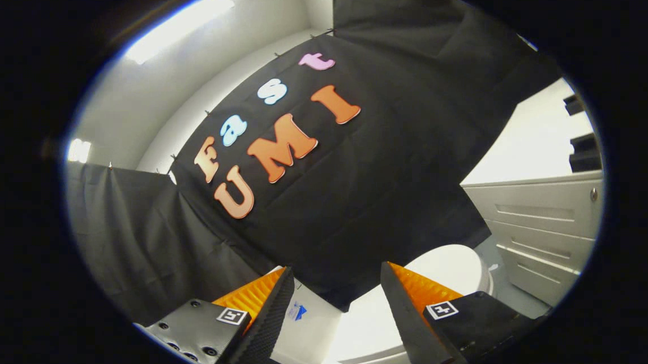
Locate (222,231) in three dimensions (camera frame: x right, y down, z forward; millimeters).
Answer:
(-759, 401, 1178)

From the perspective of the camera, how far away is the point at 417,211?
38.33 inches

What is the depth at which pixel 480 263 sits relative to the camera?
284 mm

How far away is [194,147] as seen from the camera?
4.045 ft

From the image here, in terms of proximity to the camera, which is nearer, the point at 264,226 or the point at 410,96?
the point at 410,96

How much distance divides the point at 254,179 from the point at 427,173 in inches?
41.45

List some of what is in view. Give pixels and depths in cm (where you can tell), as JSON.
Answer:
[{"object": "rounded white lid", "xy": [455, 265], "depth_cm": 35.4}, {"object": "white toilet", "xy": [364, 328]}]

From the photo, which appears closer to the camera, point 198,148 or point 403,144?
point 403,144

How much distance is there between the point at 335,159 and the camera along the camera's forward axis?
104.0 centimetres

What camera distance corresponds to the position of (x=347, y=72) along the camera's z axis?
99.1 centimetres

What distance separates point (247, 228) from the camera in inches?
47.20

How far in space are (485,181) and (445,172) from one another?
2.271ft

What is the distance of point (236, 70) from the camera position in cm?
115.4

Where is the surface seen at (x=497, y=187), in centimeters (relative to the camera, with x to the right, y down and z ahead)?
(37.8, 0.4, 27.5)

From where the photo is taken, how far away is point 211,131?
1195mm

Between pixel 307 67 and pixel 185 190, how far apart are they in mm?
1393

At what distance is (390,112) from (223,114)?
115.9 cm
